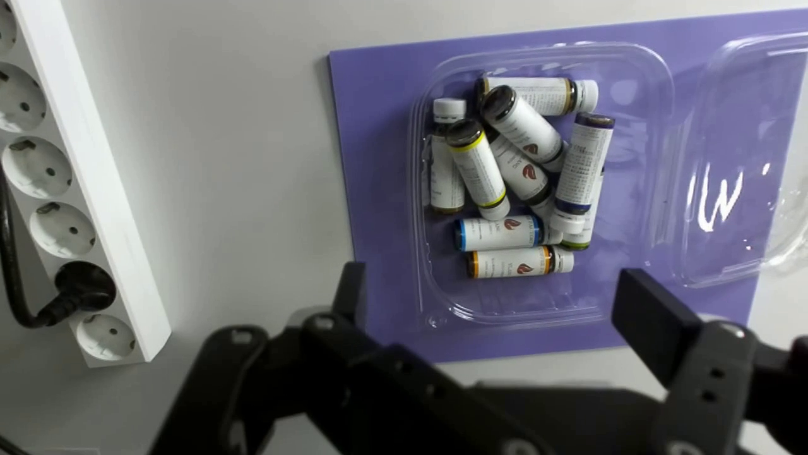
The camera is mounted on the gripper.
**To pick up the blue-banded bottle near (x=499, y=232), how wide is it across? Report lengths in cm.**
2.3 centimeters

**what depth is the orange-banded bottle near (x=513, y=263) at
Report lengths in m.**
0.341 meters

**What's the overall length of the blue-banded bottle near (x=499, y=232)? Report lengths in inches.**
2.6 inches

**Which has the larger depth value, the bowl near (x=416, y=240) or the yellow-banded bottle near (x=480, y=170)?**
the bowl

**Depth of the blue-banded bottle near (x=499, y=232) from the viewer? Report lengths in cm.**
33.2 centimeters

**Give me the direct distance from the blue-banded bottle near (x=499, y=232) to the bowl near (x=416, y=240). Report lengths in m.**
0.064 meters

